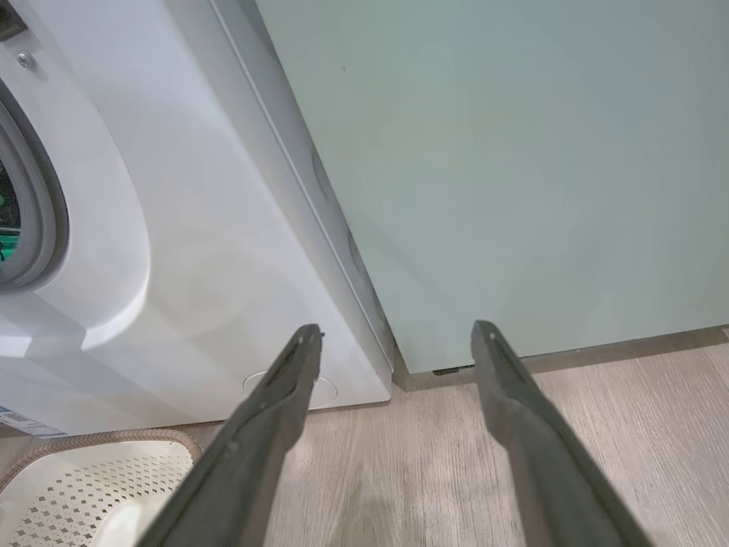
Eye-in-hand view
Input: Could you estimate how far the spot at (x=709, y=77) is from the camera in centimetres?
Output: About 18.5 cm
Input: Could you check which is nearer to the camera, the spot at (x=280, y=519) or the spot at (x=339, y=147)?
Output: The spot at (x=339, y=147)
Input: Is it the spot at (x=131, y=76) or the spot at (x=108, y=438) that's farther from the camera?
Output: The spot at (x=108, y=438)
